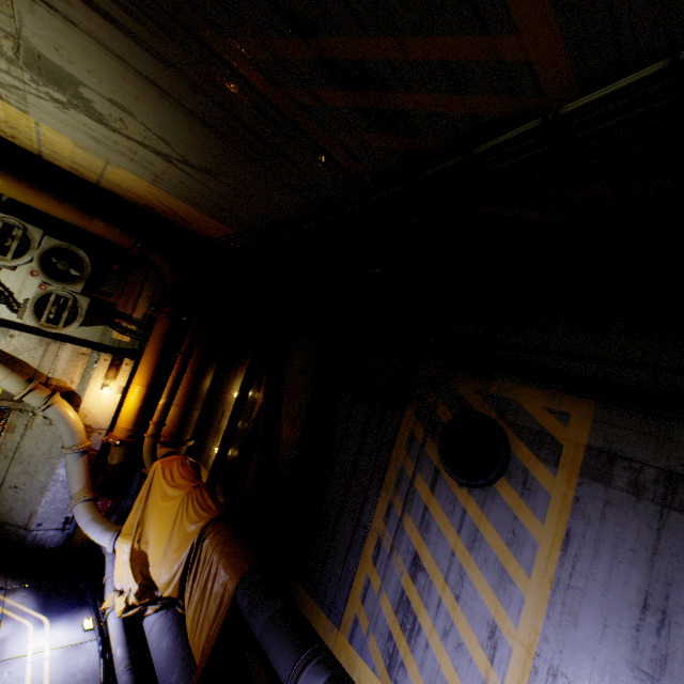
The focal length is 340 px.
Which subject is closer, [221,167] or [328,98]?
[328,98]

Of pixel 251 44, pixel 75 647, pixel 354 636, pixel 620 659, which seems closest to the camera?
pixel 251 44

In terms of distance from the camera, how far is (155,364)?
751cm

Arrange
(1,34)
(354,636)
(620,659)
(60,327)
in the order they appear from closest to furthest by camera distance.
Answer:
(620,659) → (1,34) → (354,636) → (60,327)

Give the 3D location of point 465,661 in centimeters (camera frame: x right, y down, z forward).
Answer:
(121, 314, 337)

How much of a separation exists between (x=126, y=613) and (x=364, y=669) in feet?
13.2

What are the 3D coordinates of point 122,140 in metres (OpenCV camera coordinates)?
(-2.93, -2.69, 4.56)

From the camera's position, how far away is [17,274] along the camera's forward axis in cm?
642

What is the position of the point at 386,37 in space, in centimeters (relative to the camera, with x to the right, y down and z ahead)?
(28, -190, 213)

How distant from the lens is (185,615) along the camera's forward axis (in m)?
5.38

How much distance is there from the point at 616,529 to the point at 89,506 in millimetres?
8037

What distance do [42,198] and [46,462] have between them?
5.03 m

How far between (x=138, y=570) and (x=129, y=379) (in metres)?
3.89

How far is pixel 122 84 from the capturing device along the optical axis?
11.2ft

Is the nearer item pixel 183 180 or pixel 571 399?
pixel 571 399

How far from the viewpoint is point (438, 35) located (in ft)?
6.63

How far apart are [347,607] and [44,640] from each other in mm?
4665

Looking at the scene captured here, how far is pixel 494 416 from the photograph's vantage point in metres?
3.88

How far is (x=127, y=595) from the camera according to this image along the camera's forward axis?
5.56 meters

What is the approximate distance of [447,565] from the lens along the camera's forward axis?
3.75 metres

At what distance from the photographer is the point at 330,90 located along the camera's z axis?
2.66 metres

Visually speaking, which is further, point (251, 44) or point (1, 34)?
point (1, 34)

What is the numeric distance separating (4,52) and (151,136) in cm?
139
